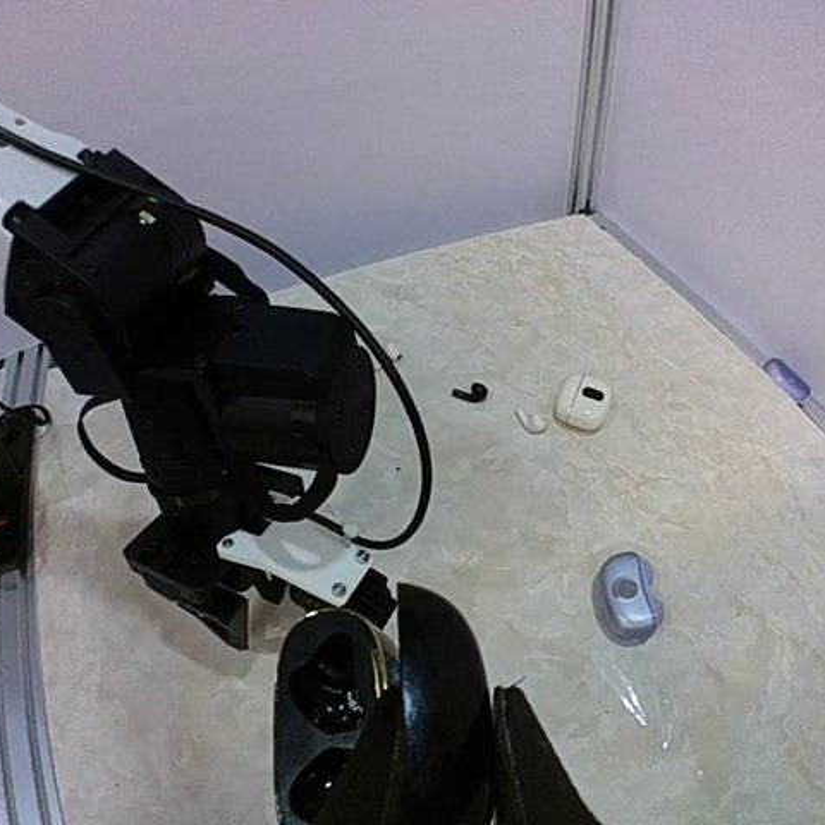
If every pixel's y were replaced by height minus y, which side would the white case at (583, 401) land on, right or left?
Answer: Right.
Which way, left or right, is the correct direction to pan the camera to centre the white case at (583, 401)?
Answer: Right.
